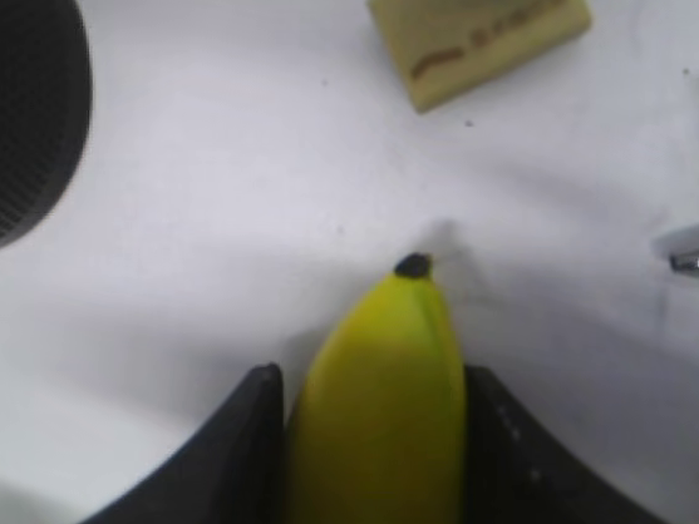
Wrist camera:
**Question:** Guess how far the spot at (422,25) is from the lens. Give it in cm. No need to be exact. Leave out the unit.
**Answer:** 10

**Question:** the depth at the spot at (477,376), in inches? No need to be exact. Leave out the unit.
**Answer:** 4

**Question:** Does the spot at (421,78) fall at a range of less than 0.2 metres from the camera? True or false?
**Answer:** True.

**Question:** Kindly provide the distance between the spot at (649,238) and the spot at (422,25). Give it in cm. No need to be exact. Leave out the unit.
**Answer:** 6

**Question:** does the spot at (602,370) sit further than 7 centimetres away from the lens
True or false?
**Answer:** True.

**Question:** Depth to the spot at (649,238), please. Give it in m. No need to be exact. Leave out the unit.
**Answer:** 0.11

